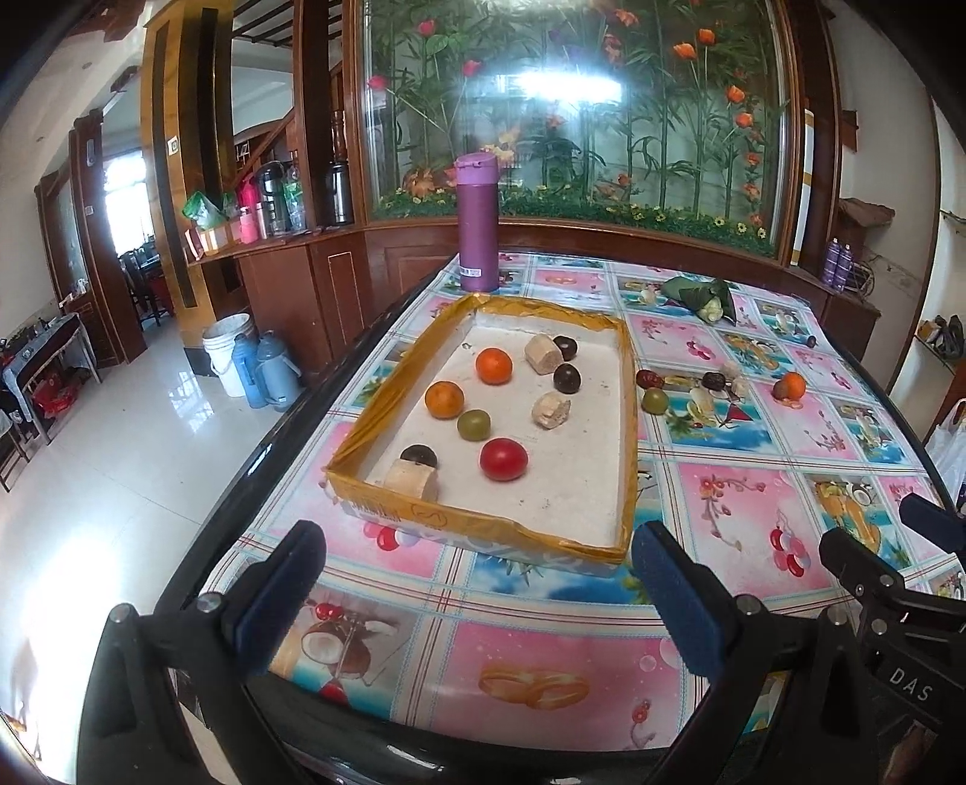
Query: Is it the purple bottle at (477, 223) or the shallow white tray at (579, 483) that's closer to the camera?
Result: shallow white tray
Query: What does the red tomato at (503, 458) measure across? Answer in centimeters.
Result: 3.4
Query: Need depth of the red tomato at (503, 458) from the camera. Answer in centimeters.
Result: 24.8
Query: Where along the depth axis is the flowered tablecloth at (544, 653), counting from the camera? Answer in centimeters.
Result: 15.9
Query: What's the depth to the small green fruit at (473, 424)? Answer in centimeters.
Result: 28.4
